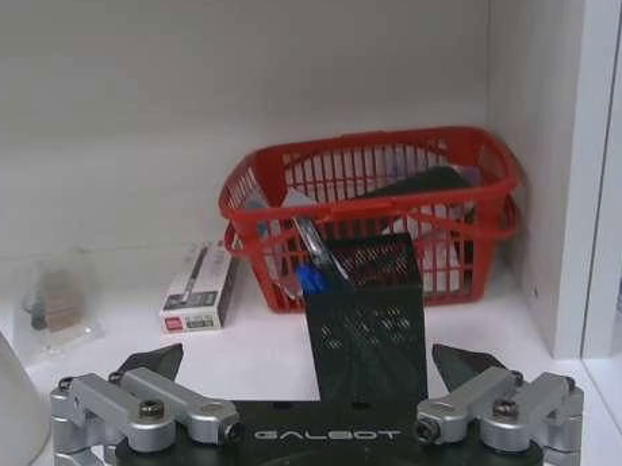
* **real distance the holder @ x=360, y=328 to the red basket @ x=373, y=214:** 10.6cm
* **depth to the holder @ x=360, y=328:** 31.7cm
* **point x=141, y=312 → point x=613, y=164 length:** 41.2cm
* **shallower of point x=425, y=218 and point x=141, y=312:** point x=425, y=218
* **point x=93, y=18–point x=376, y=187 distance:** 33.7cm
* **viewer distance to point x=433, y=80:** 52.7cm
* **point x=329, y=172 depth (from camera):** 56.8cm
